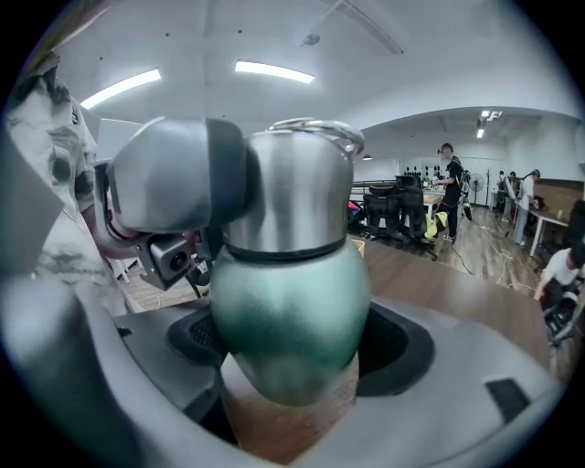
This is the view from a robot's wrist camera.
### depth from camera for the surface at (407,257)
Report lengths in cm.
52.2 centimetres

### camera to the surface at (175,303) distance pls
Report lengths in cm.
133.2 centimetres

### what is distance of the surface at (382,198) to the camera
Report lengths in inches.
61.2 inches

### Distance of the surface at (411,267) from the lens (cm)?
45.1 centimetres

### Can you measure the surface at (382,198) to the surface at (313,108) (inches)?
130.5 inches

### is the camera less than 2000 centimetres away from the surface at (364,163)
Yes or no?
yes

